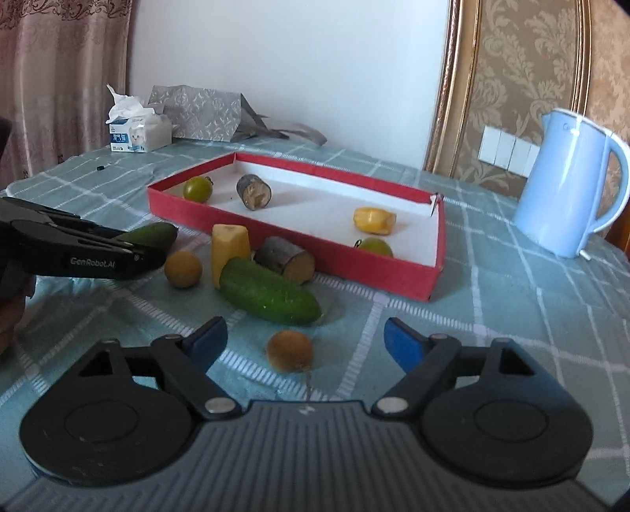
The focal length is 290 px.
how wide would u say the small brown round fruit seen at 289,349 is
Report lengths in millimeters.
27 mm
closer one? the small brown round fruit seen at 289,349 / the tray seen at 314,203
the small brown round fruit
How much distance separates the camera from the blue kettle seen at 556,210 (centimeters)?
34.0 cm
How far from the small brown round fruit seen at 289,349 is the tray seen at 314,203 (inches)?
9.5 in
